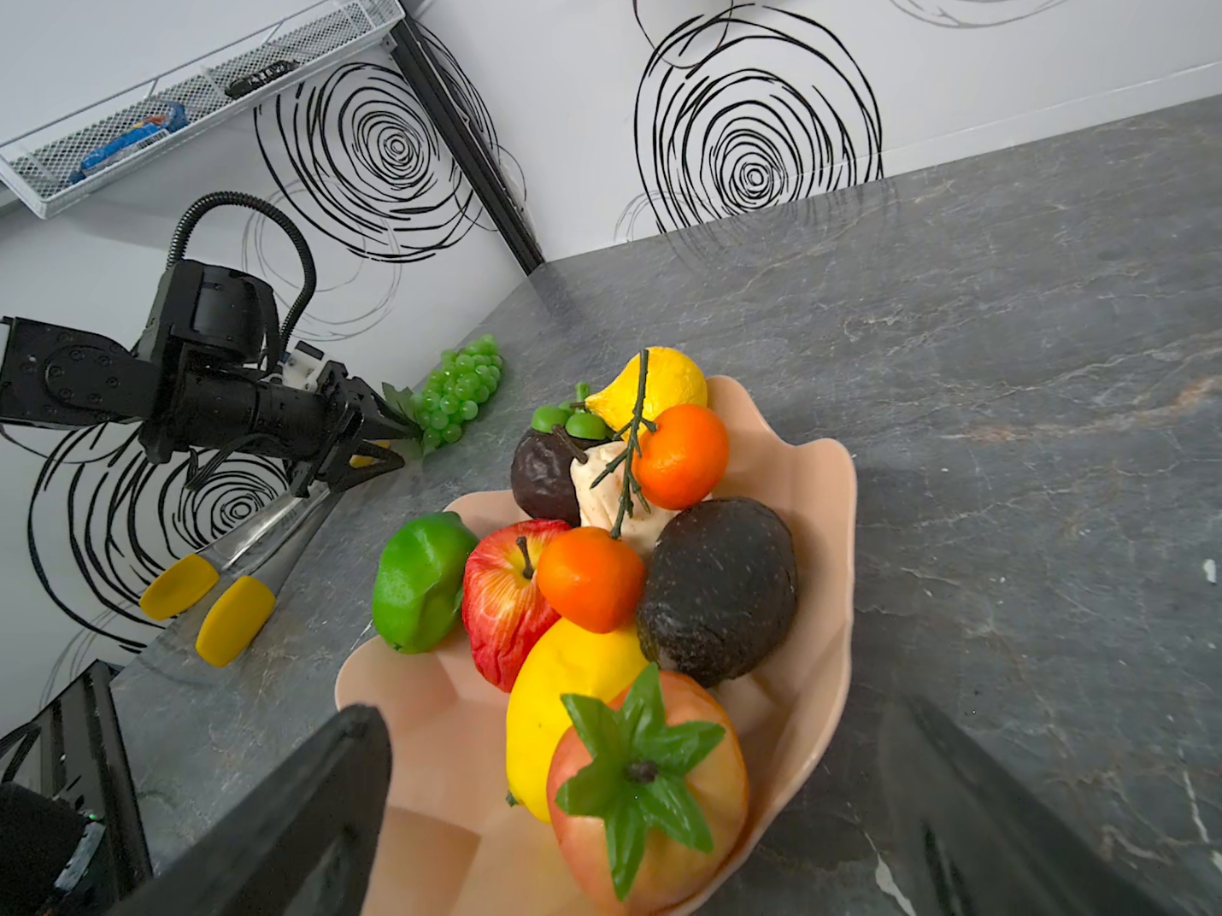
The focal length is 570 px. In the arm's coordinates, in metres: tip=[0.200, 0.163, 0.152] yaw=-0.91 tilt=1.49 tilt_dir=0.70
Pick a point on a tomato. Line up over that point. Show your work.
Tomato: pixel (677, 867)
Spot straight below the gripper: below the image
Offset right in the image ~ -0.026 m
Offset up in the image ~ 0.012 m
Image right, in the arm's axes = (cos(yaw), sin(yaw)) = (cos(-0.91), sin(-0.91)) = (0.614, -0.790)
Image up, in the arm's axes = (-sin(yaw), cos(yaw)) = (0.790, 0.614)
Move = offset right * image right + offset up * image up = -0.026 * (0.614, -0.790) + 0.012 * (0.790, 0.614) = (-0.006, 0.028) m
Target = tip + move = (0.200, 0.163) + (-0.006, 0.028) = (0.194, 0.191) m
Length of the move = sqrt((-0.006)**2 + 0.028**2) = 0.029 m
Lined up already (within 0.02 m)? 0.029 >= 0.02, so no
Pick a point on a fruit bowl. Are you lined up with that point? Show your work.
Fruit bowl: pixel (466, 854)
Spot straight below the gripper: below the image
Offset right in the image ~ -0.129 m
Offset up in the image ~ 0.049 m
Image right, in the arm's axes = (cos(yaw), sin(yaw)) = (cos(-0.91), sin(-0.91)) = (0.614, -0.790)
Image up, in the arm's axes = (-sin(yaw), cos(yaw)) = (0.790, 0.614)
Move = offset right * image right + offset up * image up = -0.129 * (0.614, -0.790) + 0.049 * (0.790, 0.614) = (-0.040, 0.132) m
Target = tip + move = (0.200, 0.163) + (-0.040, 0.132) = (0.160, 0.295) m
Length of the move = sqrt((-0.040)**2 + 0.132**2) = 0.138 m
Lined up (within 0.02 m)? 0.138 >= 0.02, so no
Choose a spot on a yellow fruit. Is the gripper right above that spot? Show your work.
Yellow fruit: pixel (579, 661)
Spot straight below the gripper: below the image
Offset right in the image ~ -0.065 m
Offset up in the image ~ 0.086 m
Image right, in the arm's axes = (cos(yaw), sin(yaw)) = (cos(-0.91), sin(-0.91)) = (0.614, -0.790)
Image up, in the arm's axes = (-sin(yaw), cos(yaw)) = (0.790, 0.614)
Move = offset right * image right + offset up * image up = -0.065 * (0.614, -0.790) + 0.086 * (0.790, 0.614) = (0.028, 0.104) m
Target = tip + move = (0.200, 0.163) + (0.028, 0.104) = (0.228, 0.267) m
Length of the move = sqrt(0.028**2 + 0.104**2) = 0.108 m
Lined up (within 0.02 m)? 0.108 >= 0.02, so no
